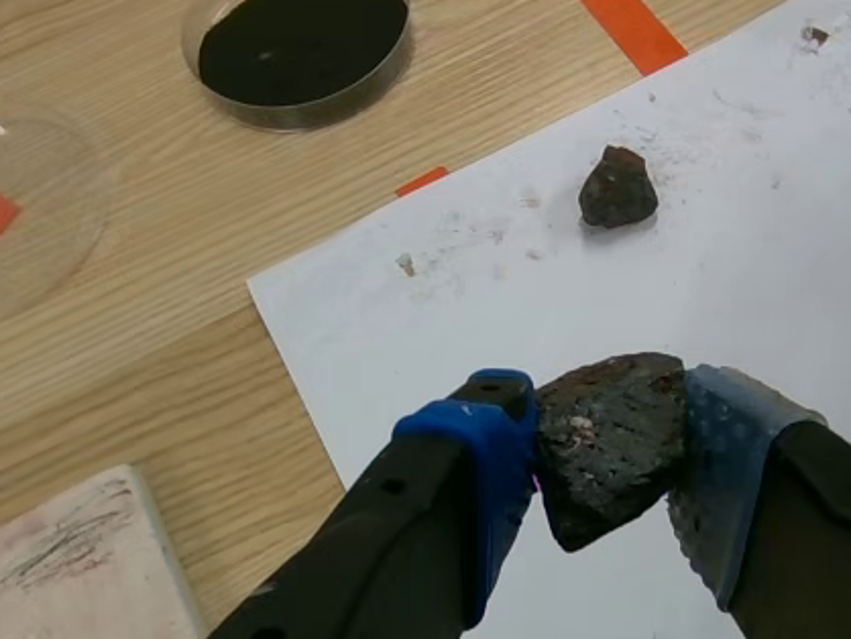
Input: Does the dark mineral chunk at (x=613, y=422) have a width below 55mm?
(A) No
(B) Yes
Output: (B)
Input: Which horizontal direction should the dark mineral chunk at (x=613, y=422) be moved so that it is in the centre of the image, not off to one side?
(A) right
(B) left
Output: (B)
